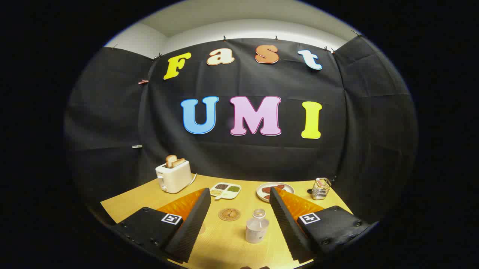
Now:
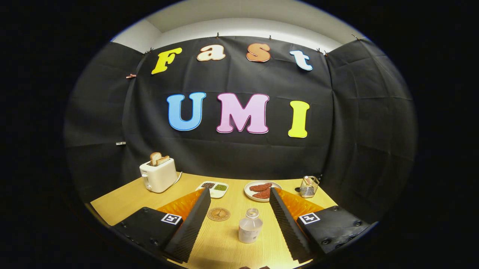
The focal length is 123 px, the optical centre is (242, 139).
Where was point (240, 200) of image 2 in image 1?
[252, 201]
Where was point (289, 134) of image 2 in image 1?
[303, 135]
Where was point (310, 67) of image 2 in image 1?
[320, 66]
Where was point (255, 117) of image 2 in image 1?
[268, 119]
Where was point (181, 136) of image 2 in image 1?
[196, 139]
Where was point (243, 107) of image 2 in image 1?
[255, 110]
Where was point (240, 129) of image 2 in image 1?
[253, 131]
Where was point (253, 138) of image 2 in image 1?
[266, 140]
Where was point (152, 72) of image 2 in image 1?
[164, 78]
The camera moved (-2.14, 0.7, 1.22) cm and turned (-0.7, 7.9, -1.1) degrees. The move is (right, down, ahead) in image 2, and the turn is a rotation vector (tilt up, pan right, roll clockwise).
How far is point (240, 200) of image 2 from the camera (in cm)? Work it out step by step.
Match in image 1: (252, 201)
Lens distortion: too large to triangulate
Depth ≈ 49.6 cm
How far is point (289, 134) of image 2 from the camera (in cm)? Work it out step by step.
Match in image 1: (303, 135)
Lens distortion: too large to triangulate
Depth ≈ 81.8 cm
